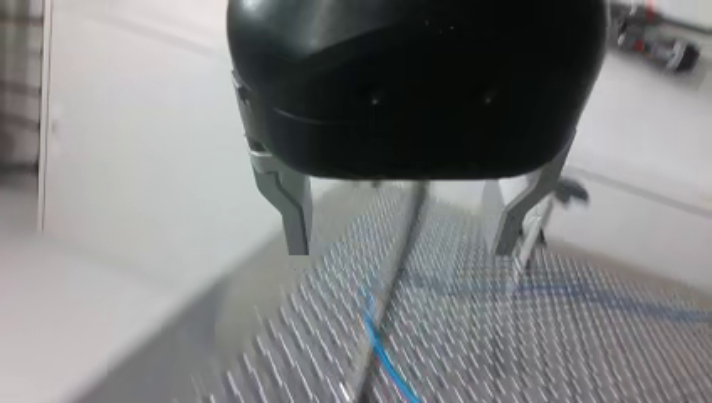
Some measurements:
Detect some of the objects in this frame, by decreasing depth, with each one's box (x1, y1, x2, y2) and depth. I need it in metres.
- white panel: [44, 8, 280, 289]; 1.409 m
- white panel: [0, 227, 176, 403]; 1.299 m
- white panel: [568, 52, 712, 210]; 1.263 m
- white panel: [547, 180, 712, 292]; 1.133 m
- blue cable: [403, 275, 712, 324]; 0.569 m
- gray metal rod: [341, 181, 428, 403]; 0.278 m

